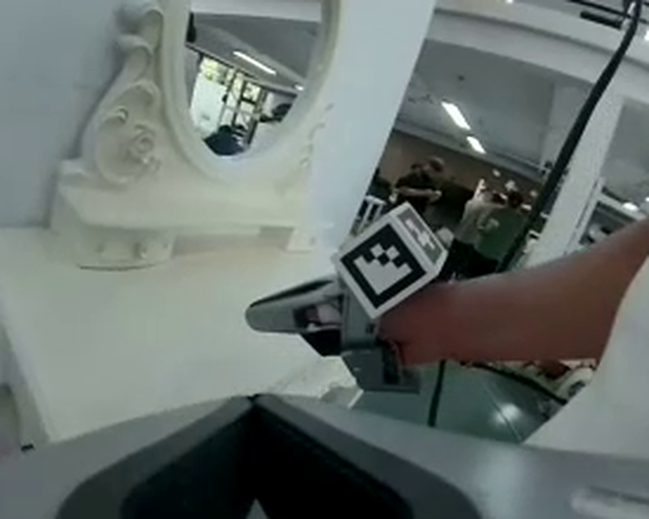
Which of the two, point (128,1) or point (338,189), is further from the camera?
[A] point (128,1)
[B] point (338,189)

B

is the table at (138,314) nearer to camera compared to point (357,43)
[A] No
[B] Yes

B

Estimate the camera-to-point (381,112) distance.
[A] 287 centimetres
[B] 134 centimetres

B

